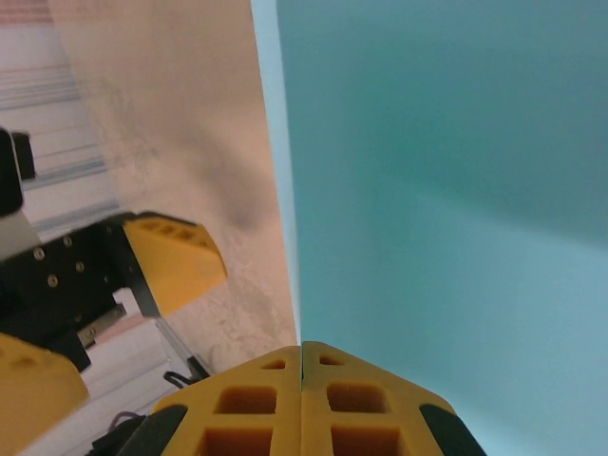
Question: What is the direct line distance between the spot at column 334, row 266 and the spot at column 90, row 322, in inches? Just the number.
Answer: 5.6

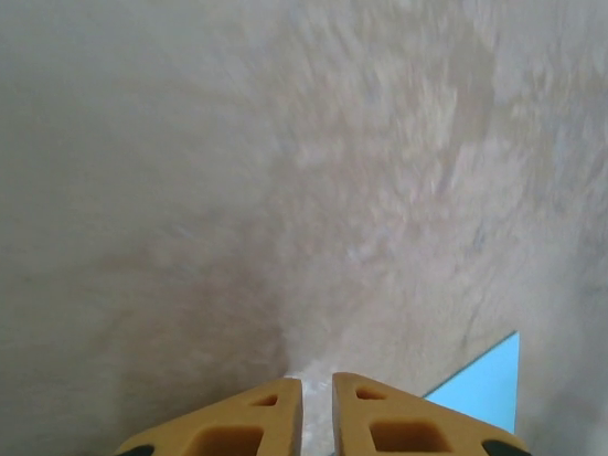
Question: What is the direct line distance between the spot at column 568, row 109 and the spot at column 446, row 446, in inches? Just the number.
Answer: 5.6

